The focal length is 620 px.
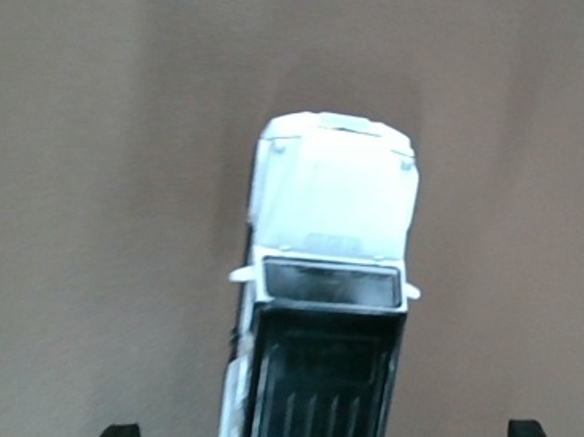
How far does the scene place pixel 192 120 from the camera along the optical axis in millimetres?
206

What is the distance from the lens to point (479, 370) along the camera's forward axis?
23.5 cm

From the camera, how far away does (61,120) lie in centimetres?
20.3

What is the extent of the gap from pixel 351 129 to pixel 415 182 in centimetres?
2.8

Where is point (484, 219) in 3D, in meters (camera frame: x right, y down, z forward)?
(0.071, 0.000, 0.221)

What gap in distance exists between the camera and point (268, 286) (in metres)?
0.180

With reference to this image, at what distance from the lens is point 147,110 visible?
20.4 cm

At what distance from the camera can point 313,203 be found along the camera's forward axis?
18.7cm

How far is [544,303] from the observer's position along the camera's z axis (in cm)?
23.0

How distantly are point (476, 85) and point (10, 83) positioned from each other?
15.0cm

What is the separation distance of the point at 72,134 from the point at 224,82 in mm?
50

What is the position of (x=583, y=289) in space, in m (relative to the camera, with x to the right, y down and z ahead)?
(0.114, 0.028, 0.230)

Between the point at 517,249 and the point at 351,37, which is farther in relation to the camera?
the point at 517,249

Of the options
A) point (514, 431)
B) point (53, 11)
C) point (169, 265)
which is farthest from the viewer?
point (169, 265)

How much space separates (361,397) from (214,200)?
8.1 centimetres

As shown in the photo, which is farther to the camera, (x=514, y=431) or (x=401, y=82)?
(x=401, y=82)

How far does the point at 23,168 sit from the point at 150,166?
3.9 centimetres

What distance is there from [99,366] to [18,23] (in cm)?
11.5

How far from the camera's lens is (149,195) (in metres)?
0.210

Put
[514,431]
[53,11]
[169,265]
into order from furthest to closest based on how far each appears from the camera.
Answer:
[169,265] → [53,11] → [514,431]

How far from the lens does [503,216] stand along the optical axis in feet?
0.724

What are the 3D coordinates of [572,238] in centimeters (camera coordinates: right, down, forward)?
(10.7, 0.8, 22.5)
